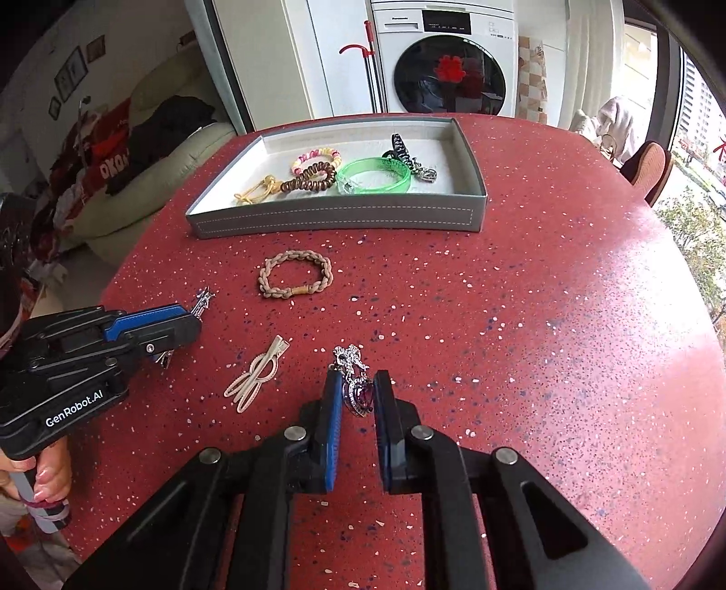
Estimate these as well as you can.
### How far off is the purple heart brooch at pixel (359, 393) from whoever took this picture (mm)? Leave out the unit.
122

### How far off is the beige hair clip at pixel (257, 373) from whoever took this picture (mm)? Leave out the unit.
167

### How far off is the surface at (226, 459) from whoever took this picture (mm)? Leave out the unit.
64

